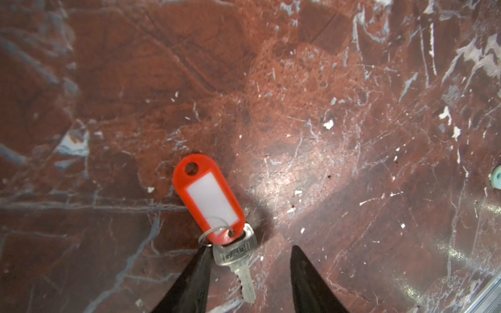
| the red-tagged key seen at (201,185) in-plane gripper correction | 2cm left, 4cm up |
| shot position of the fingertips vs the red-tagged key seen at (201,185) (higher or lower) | lower |
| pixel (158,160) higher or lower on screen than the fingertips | higher |
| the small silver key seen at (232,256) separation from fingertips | 1cm |
